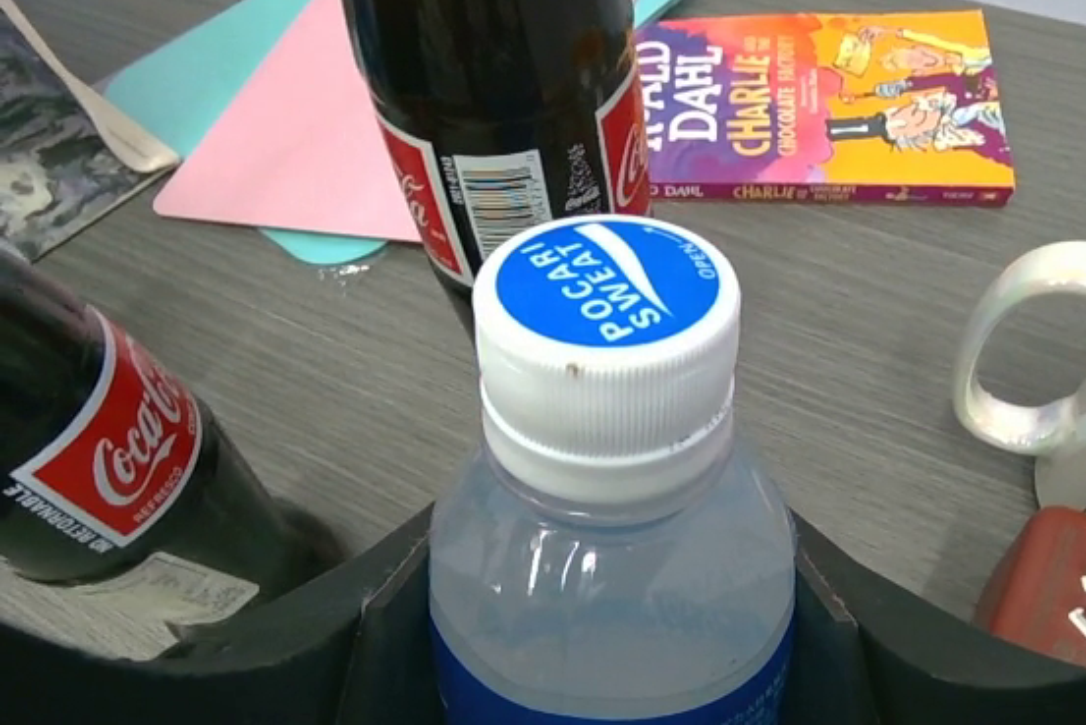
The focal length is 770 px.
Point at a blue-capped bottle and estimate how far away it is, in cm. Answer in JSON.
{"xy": [613, 537], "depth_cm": 9.3}
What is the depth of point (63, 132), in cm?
38.7
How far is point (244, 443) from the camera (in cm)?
32.4
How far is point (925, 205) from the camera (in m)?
0.364
